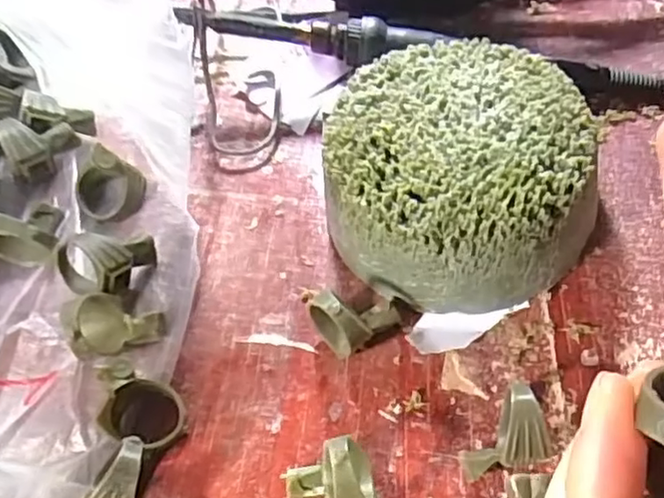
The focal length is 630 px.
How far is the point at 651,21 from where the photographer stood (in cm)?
30.9

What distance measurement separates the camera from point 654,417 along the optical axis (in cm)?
9.2

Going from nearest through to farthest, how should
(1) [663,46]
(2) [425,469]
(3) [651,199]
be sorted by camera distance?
(2) [425,469] → (3) [651,199] → (1) [663,46]

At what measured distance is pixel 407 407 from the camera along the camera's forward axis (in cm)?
22.5

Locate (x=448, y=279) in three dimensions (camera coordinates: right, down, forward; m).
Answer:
(0.042, 0.011, 0.224)

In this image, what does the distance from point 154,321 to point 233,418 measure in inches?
1.90

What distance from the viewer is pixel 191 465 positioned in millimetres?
230

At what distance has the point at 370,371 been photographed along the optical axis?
236mm

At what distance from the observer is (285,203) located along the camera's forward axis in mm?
286

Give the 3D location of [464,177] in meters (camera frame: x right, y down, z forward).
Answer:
(0.047, -0.025, 0.220)

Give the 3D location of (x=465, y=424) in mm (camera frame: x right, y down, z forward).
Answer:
(48, 62, 217)

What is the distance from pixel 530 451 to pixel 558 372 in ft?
0.135

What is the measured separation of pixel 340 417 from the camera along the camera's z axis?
229mm

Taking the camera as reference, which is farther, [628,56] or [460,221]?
[628,56]

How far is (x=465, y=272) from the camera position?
0.220 meters

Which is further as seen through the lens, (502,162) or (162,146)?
(162,146)

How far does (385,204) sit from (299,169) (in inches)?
3.18

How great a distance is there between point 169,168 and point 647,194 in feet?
0.643

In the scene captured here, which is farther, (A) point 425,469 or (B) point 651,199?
(B) point 651,199

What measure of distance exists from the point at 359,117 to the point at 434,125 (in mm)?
28

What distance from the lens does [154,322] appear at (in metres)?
0.255

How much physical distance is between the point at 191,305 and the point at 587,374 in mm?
157

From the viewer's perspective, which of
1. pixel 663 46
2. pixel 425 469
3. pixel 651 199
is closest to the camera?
pixel 425 469
